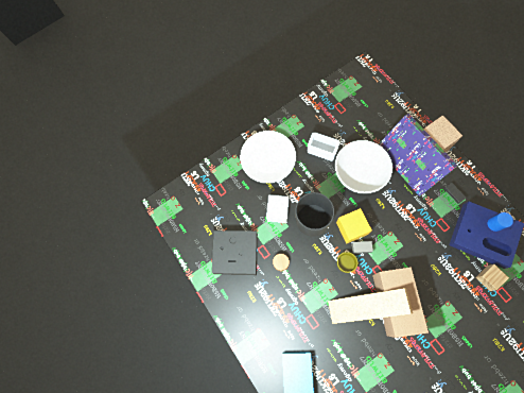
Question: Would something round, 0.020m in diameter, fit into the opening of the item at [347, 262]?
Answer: yes

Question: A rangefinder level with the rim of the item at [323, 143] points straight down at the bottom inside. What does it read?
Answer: 0.035m

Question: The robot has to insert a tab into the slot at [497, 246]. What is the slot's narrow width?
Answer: 0.027m

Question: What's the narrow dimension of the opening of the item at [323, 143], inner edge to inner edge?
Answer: 0.033m

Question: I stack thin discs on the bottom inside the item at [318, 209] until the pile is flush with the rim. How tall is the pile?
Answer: 0.100m

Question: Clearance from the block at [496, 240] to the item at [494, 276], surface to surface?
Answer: 0.010m

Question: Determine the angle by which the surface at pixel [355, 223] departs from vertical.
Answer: 90°

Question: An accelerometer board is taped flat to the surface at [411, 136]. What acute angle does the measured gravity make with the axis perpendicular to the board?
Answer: 63°

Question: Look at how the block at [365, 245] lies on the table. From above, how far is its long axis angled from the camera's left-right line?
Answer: 3°

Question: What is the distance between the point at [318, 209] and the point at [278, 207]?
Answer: 0.112m

